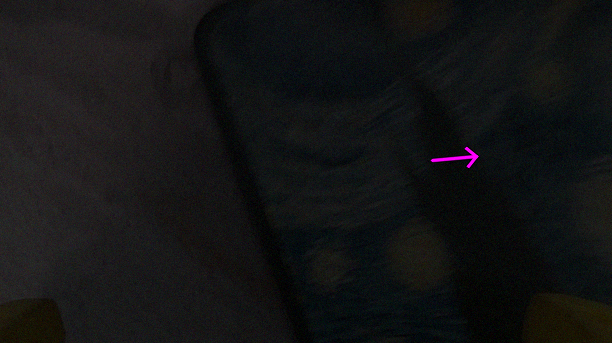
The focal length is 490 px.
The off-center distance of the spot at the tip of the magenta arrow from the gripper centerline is 4.6 cm right.
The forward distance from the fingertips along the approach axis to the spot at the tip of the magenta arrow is 3.8 cm.
